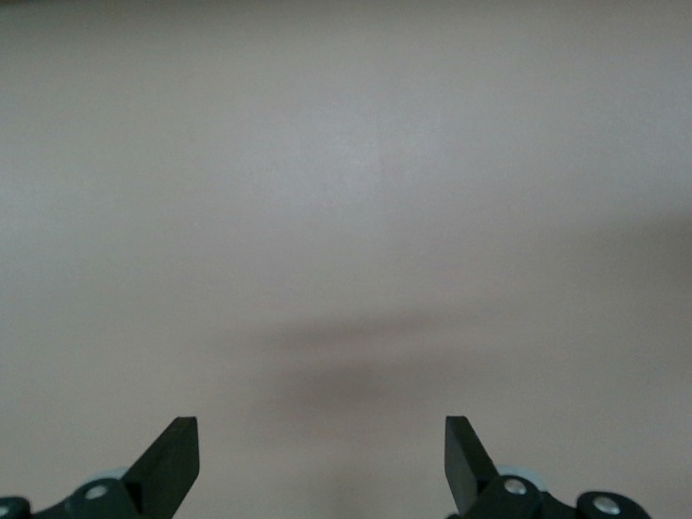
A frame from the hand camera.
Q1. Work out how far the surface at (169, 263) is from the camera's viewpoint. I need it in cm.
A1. 59.9 cm or so.

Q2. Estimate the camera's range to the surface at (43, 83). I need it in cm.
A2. Somewhere near 57.9 cm.

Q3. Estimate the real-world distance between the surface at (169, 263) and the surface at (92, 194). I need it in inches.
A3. That's roughly 5.8 in.

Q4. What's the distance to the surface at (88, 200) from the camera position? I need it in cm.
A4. Approximately 59.4 cm.

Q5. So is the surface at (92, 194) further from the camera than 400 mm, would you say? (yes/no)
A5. yes

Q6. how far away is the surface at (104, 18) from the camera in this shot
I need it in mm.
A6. The depth is 567 mm.

